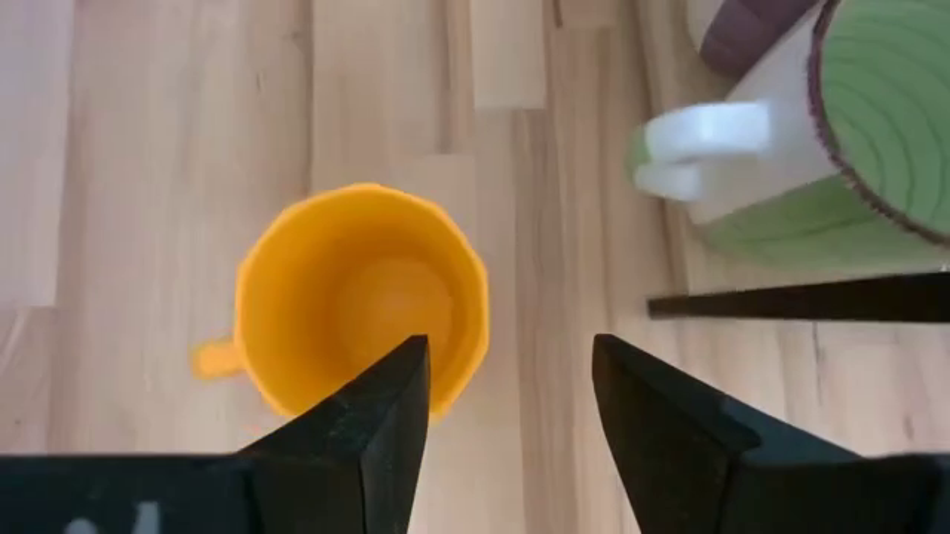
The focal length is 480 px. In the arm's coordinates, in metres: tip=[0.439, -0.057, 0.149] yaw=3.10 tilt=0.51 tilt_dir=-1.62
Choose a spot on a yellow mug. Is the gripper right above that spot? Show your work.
Yellow mug: pixel (361, 275)
Spot straight below the gripper: (489, 344)
Offset right in the image ≈ -0.070 m
Offset up in the image ≈ 0.036 m
Image right, in the arm's axes = (cos(yaw), sin(yaw)) = (cos(3.10), sin(3.10)) = (-0.999, 0.042)
Image up, in the arm's axes = (-sin(yaw), cos(yaw)) = (-0.042, -0.999)
Move = offset right × image right + offset up × image up = -0.070 × (-0.999, 0.042) + 0.036 × (-0.042, -0.999) = (0.068, -0.039) m
Goal = tip + move = (0.439, -0.057) + (0.068, -0.039) = (0.507, -0.096) m
Length of the move = √(0.068² + (-0.039)²) = 0.078 m
Lined up (within 0.02 m)? 0.078 ≥ 0.02, so no
